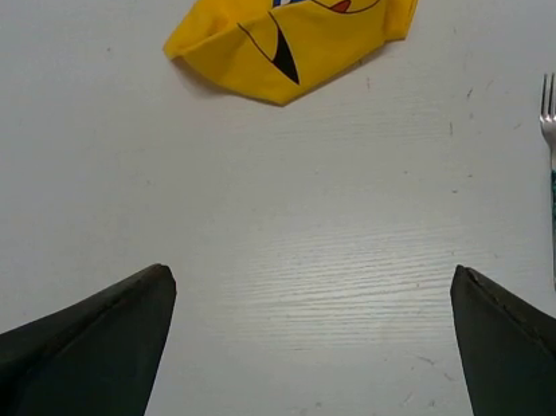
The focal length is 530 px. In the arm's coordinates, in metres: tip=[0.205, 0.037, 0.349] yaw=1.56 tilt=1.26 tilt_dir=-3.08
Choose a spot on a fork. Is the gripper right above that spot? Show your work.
Fork: pixel (552, 118)
Going straight down, the gripper lands at: (400, 377)
Error right in the image ≈ 0.157 m
Error up in the image ≈ 0.242 m
Image right, in the arm's axes = (cos(yaw), sin(yaw)) = (cos(1.56), sin(1.56)) = (0.011, 1.000)
Image up, in the arm's axes = (-sin(yaw), cos(yaw)) = (-1.000, 0.011)
Move = error right · image right + error up · image up = 0.157 · (0.011, 1.000) + 0.242 · (-1.000, 0.011) = (-0.240, 0.160) m
Goal = tip + move = (0.205, 0.037) + (-0.240, 0.160) = (-0.035, 0.197) m
Distance to move = √((-0.240)² + 0.160²) = 0.288 m
Lined up (within 0.02 m)? 0.288 ≥ 0.02, so no
